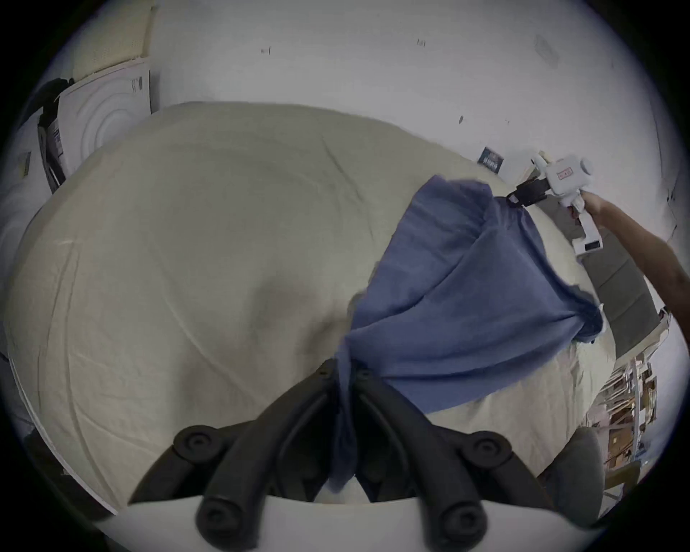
Which is more close to camera, the spot at pixel <241, 370> or the spot at pixel <283, 264>?

The spot at pixel <241, 370>

which is deeper the spot at pixel <374, 176> or the spot at pixel <362, 106>

The spot at pixel <362, 106>

Say the depth of the spot at pixel <302, 350>. (in m)

Around 0.130 m

Range to the spot at pixel <216, 391>? (in m)

Around 0.100 m

the depth at the spot at pixel <484, 379>? (in m)

Around 0.140 m

Taking depth into account, what's the distance between the spot at pixel <283, 264> and the spot at pixel <362, 106>? (in m)

Around 0.972 m

How far does the spot at pixel <302, 350> sit from the spot at pixel <484, 379>? (in m)

Around 0.160 m

